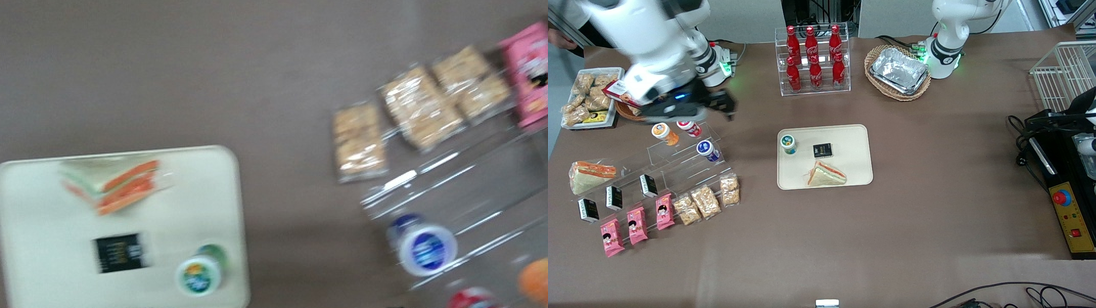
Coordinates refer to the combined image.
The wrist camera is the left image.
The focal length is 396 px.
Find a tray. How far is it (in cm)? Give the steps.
Location: (29, 237)
Endpoints: (0, 247), (243, 229)
Span in pixels = sqrt((243 - 0)**2 + (247 - 229)**2) = 244 px
Real span ~ 39.4 cm
Depth = focal length * real span / span in pixels = 396 * 39.4 / 244 = 63.9 cm
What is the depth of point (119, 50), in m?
0.589
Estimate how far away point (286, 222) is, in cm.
60.6
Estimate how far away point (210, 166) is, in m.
0.600
